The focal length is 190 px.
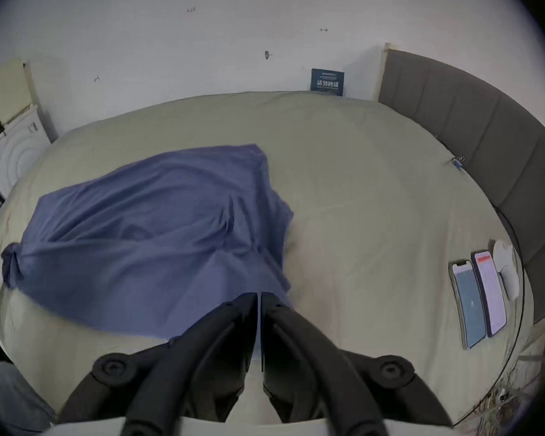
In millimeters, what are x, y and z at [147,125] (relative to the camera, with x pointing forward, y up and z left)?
(504, 320, 426)

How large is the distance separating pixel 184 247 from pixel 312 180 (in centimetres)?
22.2

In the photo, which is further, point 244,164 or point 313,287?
point 244,164

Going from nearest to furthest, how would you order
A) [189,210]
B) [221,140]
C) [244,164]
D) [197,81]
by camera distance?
[189,210], [244,164], [221,140], [197,81]

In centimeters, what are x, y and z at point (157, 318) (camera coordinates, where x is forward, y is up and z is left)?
(16.3, -11.3, 12.4)

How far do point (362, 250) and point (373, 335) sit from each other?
0.108 meters

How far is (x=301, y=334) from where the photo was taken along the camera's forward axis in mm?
64

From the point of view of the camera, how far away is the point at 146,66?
59.2 centimetres

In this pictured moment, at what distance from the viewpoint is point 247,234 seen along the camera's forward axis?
0.225 meters

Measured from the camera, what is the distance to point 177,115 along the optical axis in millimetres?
539

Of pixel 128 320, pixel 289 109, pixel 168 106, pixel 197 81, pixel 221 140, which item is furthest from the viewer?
pixel 197 81

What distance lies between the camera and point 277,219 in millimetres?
236

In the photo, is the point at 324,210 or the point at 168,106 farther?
the point at 168,106

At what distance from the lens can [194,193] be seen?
266 millimetres

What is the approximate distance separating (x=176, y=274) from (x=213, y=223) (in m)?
0.079

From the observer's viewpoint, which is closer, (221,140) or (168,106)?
(221,140)

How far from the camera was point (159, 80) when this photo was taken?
2.187ft

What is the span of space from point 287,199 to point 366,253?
0.136 meters

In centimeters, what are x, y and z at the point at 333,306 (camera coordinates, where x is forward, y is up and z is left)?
(18.6, -9.6, -6.8)

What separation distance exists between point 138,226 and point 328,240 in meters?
0.264

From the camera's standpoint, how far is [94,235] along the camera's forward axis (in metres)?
0.204

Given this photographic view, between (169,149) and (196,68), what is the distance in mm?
643

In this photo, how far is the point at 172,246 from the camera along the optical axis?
21.0cm
